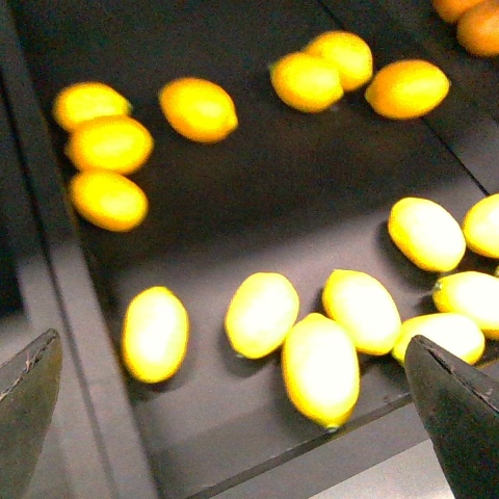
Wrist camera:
Advance the TCP 13 inches along its approach direction: would it remain short of the bright yellow lemon? (Y/N)
N
For the tool to point directly at the bright yellow lemon, does it move up or down in the camera picture?
down
Left or right of the gripper: the bright yellow lemon?
right
